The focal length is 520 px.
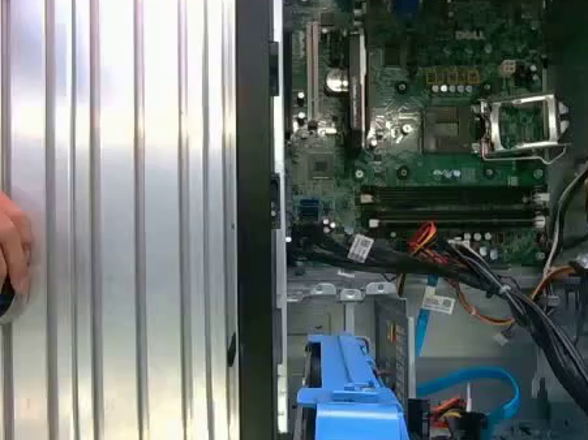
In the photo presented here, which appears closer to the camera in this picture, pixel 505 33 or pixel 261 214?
pixel 261 214

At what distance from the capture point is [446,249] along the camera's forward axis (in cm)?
40.0

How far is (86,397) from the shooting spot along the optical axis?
0.454 m

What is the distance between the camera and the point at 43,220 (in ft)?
1.538

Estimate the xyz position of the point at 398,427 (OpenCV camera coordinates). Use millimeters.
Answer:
(22, 45, 107)

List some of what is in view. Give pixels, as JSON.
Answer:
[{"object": "light-blue cable", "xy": [510, 389]}]

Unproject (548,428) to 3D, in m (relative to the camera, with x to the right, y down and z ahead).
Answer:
(0.223, 0.183, 0.433)

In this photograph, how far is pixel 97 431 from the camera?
45.5 cm

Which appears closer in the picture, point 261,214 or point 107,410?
point 261,214

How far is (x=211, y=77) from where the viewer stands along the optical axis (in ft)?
1.585

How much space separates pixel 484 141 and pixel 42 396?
0.450m

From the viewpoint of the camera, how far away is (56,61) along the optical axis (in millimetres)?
480

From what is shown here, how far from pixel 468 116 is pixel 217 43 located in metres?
0.235

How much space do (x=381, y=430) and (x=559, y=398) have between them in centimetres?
35.0

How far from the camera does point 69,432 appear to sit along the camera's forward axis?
1.480ft

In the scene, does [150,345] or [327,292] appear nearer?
[327,292]

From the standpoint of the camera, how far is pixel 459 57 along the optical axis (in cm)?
45.9

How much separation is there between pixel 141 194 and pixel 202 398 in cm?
19.2
